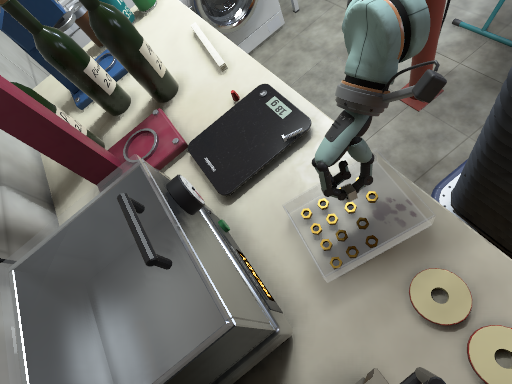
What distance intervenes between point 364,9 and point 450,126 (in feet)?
4.361

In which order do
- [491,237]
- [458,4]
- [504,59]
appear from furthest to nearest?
[458,4] > [504,59] > [491,237]

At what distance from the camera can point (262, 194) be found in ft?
1.804

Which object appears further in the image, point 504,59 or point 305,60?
point 305,60

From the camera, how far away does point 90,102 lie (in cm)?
86.9

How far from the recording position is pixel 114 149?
2.346 feet

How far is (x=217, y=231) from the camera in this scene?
46.7 cm

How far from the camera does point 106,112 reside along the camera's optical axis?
0.829 m

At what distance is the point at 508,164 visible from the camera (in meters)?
0.673

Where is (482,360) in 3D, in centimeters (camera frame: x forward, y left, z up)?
(34.7, -25.8, -19.2)

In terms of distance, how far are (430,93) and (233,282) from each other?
288 mm

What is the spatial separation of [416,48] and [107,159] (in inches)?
22.66

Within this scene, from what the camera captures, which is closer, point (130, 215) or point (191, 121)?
point (130, 215)

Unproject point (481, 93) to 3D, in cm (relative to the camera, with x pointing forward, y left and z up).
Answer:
(140.4, -104.1, 45.5)

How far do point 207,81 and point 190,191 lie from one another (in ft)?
1.434

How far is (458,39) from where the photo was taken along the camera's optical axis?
1567 mm

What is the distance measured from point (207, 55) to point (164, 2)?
36.6 cm

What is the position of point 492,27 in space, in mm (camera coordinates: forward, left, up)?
(1528, -1188, 826)

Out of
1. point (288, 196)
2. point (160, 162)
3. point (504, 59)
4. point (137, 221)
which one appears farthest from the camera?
point (504, 59)

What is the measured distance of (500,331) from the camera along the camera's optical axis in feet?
1.154

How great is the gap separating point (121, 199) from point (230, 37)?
1879mm

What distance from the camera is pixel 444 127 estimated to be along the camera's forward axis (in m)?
1.397

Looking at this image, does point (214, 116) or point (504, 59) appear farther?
point (504, 59)
